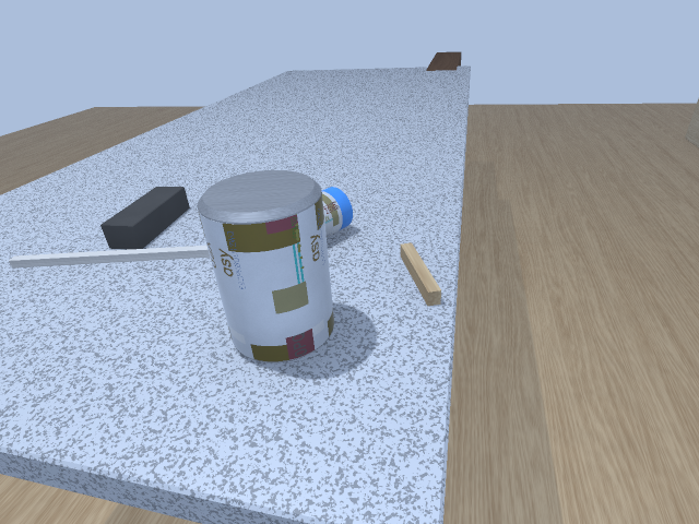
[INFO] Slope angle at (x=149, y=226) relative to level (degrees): 90°
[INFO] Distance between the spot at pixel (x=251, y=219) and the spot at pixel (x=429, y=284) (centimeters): 16 centimetres
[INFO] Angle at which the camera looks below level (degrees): 31°
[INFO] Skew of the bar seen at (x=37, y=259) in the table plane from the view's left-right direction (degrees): 1°
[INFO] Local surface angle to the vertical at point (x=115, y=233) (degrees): 0°
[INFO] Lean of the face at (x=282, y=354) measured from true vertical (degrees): 0°
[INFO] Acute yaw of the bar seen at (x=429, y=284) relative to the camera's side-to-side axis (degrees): 80°
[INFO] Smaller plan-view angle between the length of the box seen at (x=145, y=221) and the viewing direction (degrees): 12°
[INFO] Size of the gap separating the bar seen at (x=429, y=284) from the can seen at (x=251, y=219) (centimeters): 7 centimetres
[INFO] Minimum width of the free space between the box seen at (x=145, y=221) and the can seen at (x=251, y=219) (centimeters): 17 centimetres
